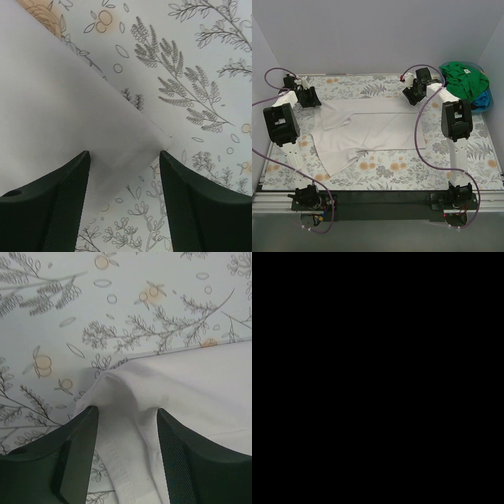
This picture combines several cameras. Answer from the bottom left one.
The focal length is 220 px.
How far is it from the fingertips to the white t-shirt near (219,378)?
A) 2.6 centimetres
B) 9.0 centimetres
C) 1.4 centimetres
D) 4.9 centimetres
B
